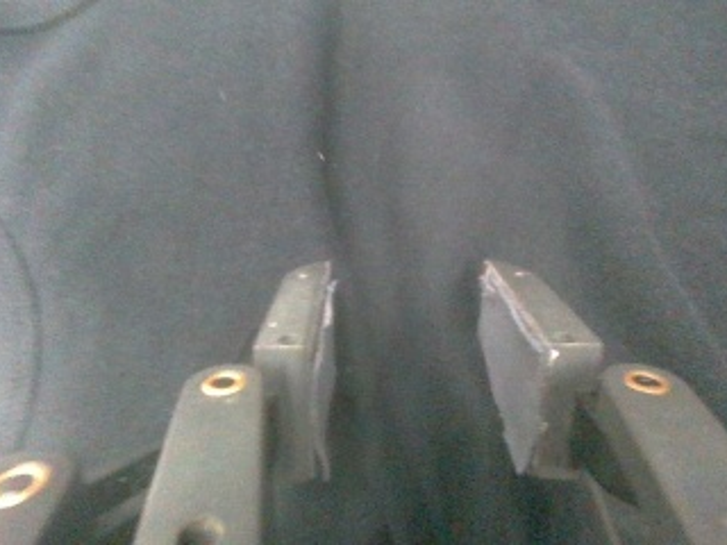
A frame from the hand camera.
1. Ranking pixel (439, 221) and pixel (466, 459) by distance from the camera, which comes out farther?
Pixel (439, 221) lies farther out.
2. Distance from pixel (666, 314) to pixel (441, 57)? No need to be exact.
10 centimetres or so.
3. Distance of pixel (450, 371) from the lens? No need to be exact.
The depth is 11 centimetres.
4. which of pixel (666, 314) and pixel (441, 57) does the camera see from farther away
Farther: pixel (441, 57)
